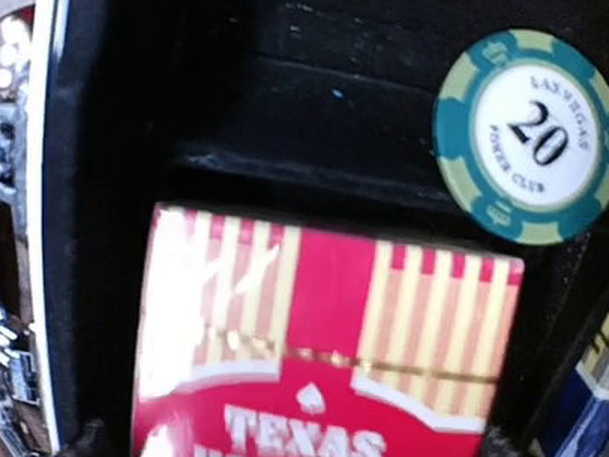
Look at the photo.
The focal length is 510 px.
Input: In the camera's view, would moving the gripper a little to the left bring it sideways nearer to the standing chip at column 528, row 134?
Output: no
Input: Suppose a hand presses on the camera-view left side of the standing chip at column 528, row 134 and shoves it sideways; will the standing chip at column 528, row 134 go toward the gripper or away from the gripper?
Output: away from the gripper
